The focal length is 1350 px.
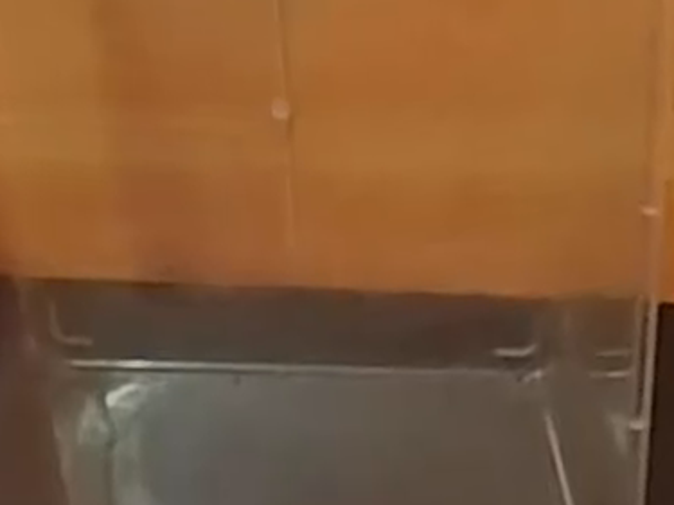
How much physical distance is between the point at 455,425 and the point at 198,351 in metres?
0.131

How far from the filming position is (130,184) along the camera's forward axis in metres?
0.689

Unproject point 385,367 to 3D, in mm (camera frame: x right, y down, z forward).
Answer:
(24, 57, 662)

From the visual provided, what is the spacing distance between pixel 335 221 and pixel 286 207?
26mm

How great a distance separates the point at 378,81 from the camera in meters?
0.671

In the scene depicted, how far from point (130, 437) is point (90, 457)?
21mm

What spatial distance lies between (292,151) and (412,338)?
4.46 inches

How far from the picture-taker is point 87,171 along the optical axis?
684 mm

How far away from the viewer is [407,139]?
684 mm

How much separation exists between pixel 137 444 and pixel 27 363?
0.066 meters

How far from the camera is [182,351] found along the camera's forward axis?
658 millimetres

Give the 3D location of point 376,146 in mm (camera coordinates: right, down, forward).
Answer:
(20, -54, 684)

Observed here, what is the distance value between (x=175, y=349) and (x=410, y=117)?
6.49 inches

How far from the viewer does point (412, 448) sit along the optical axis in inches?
26.11

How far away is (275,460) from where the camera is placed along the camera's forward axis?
670 millimetres

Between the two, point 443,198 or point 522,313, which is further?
point 443,198

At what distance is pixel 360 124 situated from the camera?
0.679m

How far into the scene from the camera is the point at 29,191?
68.5cm

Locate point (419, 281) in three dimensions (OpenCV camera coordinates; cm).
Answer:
(4.3, 1.5, 70.9)
